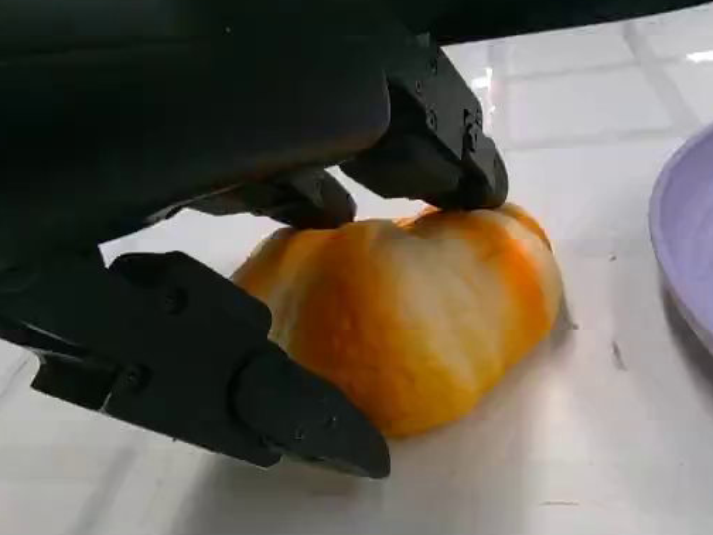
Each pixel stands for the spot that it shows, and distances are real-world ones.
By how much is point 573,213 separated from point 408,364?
0.124 m

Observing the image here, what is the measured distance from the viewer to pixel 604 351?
161 millimetres

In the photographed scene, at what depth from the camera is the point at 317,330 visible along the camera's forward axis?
0.439ft

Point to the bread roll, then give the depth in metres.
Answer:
(413, 313), 0.132 metres

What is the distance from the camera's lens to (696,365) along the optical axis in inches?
5.85

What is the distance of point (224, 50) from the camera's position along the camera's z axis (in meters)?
0.069

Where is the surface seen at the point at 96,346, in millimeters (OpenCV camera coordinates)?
(-34, 11, 76)

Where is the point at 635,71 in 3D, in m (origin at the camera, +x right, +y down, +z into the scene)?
(0.163, -0.115, 0.316)

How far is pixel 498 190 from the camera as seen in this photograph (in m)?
0.154

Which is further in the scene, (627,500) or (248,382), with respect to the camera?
(627,500)

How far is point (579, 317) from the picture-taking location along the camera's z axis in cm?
17.4

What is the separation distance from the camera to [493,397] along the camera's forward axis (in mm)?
158

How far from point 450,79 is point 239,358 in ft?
0.258

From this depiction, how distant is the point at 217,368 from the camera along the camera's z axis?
0.092 meters

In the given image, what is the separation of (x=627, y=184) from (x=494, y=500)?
0.154 meters

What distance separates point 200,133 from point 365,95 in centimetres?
3.0

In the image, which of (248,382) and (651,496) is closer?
(248,382)

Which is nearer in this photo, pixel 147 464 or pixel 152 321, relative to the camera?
pixel 152 321
